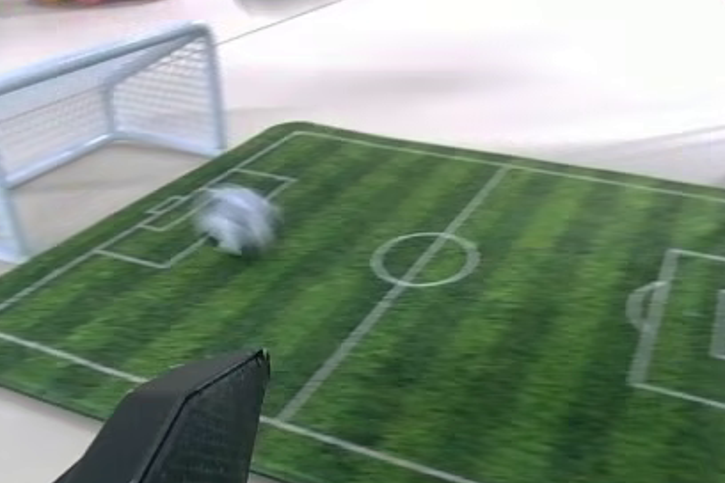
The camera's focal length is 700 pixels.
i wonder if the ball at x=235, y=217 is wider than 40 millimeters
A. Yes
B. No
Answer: B
